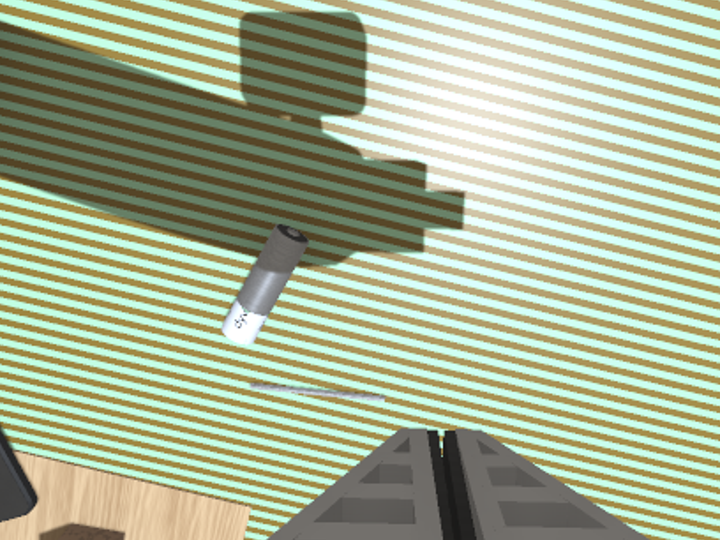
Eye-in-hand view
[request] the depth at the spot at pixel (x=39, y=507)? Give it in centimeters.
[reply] The spot at pixel (x=39, y=507) sits about 39.0 cm away.
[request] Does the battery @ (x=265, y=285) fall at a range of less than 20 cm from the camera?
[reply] No.
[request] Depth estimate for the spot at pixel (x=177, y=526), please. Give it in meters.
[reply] The camera is 0.387 m from the spot at pixel (x=177, y=526).
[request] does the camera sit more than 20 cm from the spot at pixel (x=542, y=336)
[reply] Yes.
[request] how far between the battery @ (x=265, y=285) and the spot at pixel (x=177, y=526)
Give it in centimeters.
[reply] I'd say 19.3 cm.
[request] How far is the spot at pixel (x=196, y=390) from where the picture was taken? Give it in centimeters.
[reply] It's about 35.7 cm away.
